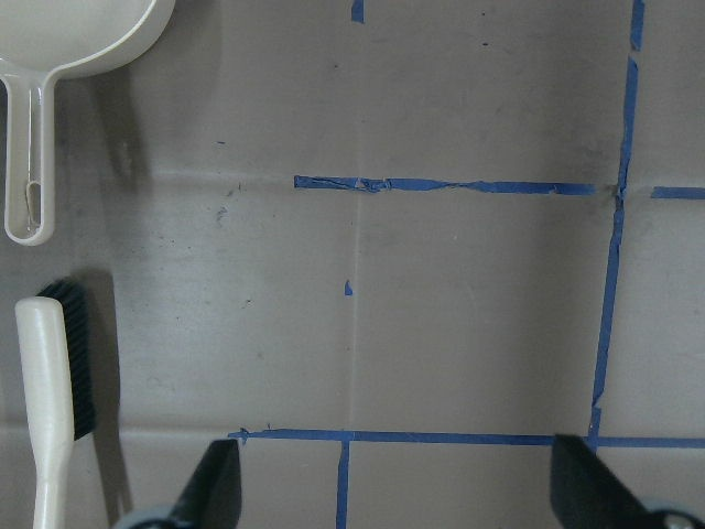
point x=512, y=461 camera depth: 0.494 meters
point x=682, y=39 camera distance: 0.429 meters
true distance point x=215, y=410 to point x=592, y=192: 0.398 meters
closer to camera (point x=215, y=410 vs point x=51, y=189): point x=51, y=189
